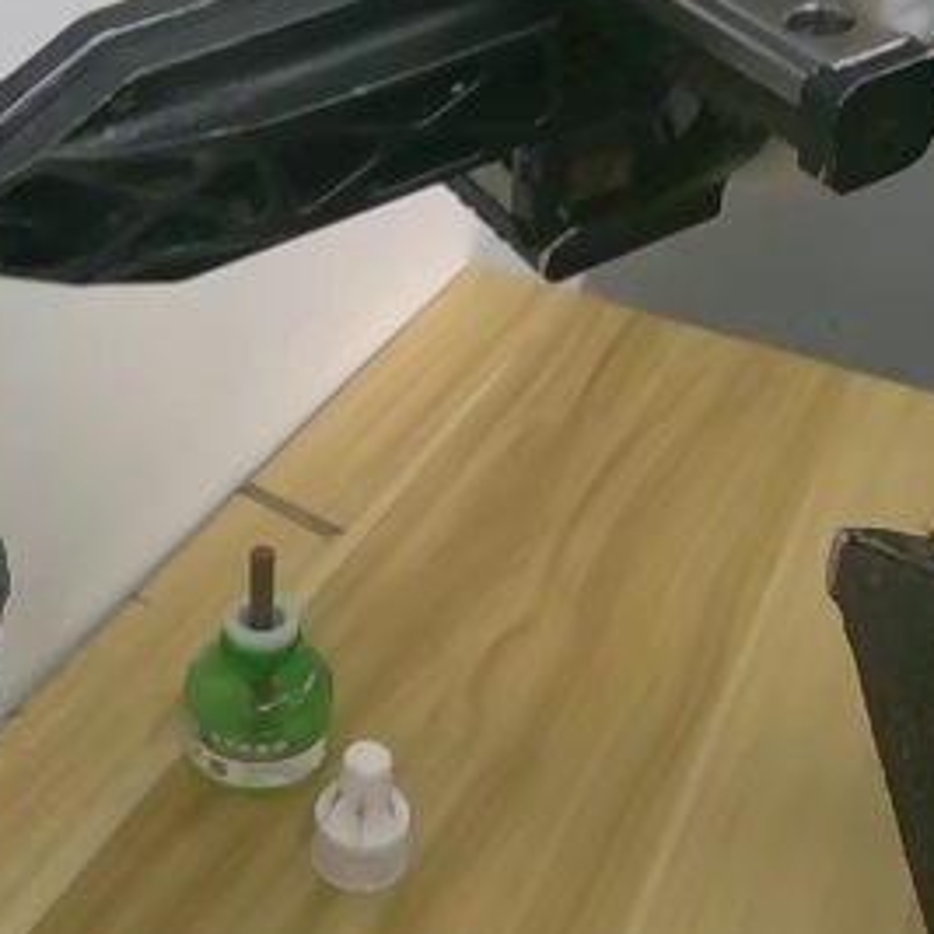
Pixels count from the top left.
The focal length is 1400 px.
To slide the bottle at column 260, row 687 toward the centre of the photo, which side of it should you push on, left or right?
Left

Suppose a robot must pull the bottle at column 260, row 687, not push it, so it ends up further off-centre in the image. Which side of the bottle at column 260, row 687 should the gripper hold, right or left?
Left

